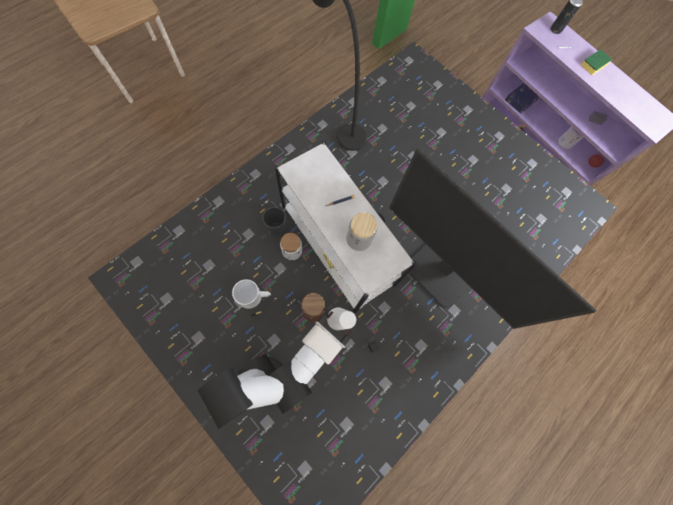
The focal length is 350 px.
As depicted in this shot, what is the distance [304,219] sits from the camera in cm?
118.7

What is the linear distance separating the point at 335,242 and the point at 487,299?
1.779ft

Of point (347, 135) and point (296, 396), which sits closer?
point (296, 396)

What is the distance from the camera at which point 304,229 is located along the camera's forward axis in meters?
1.32

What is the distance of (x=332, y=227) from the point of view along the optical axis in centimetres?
103.9

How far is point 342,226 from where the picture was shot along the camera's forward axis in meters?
1.04

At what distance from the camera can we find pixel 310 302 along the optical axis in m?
1.10

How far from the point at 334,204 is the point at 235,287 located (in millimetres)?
438

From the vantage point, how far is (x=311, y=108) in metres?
2.40

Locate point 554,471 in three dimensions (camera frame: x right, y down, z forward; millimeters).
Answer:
(1103, 1107, 1793)

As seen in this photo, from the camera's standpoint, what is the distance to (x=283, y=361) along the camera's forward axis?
117.9 cm

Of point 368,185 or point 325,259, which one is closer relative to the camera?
point 325,259

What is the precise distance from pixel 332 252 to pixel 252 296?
32.8 centimetres

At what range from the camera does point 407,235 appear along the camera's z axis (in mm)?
1347

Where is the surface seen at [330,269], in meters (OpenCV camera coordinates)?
(-0.023, 0.062, 1.277)

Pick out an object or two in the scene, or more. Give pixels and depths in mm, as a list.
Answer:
- mug [248,294]: 1238 mm
- jar [361,231]: 916 mm
- cup [341,319]: 978 mm

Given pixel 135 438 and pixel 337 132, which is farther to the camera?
pixel 135 438

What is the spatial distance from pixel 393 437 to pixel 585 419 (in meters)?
1.39
